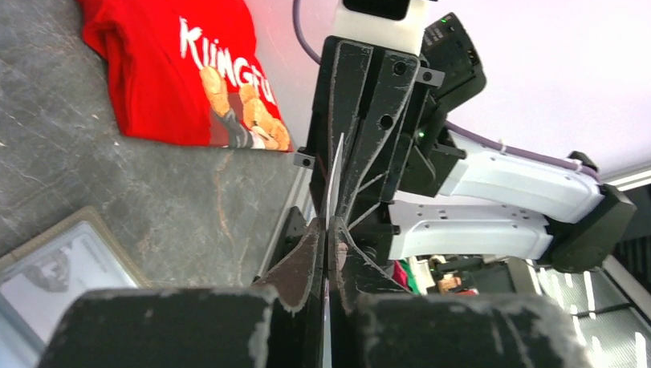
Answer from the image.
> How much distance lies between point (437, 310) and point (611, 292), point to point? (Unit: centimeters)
502.2 cm
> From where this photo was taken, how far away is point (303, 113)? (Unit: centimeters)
69.6 cm
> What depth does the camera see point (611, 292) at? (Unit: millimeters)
3756 mm
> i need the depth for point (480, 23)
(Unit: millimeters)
589 mm
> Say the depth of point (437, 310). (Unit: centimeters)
3.2 cm
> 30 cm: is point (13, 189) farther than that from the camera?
no
